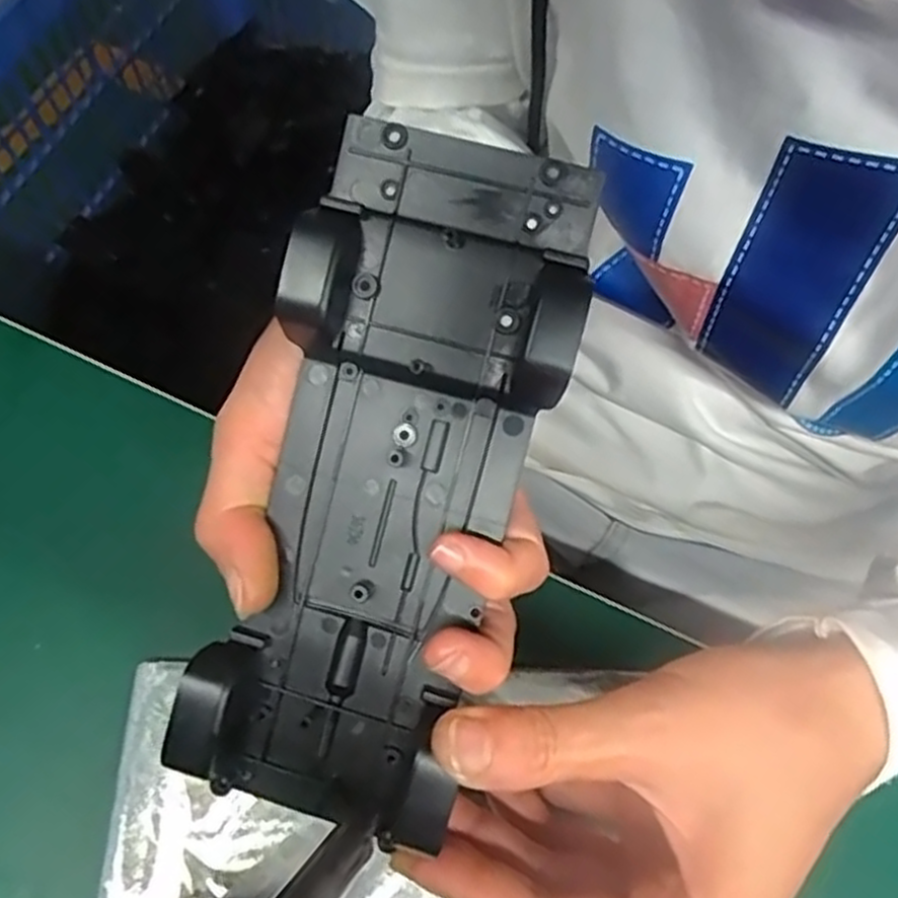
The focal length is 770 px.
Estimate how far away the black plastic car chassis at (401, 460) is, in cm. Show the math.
Endpoints: (471, 142), (302, 811)
Actual span: about 19.0 cm
Span in pixels = sqrt((471 - 302)^2 + (811 - 142)^2) = 690 px
Depth = focal length * actual span / span in pixels = 770 * 19.0 / 690 = 21.2 cm
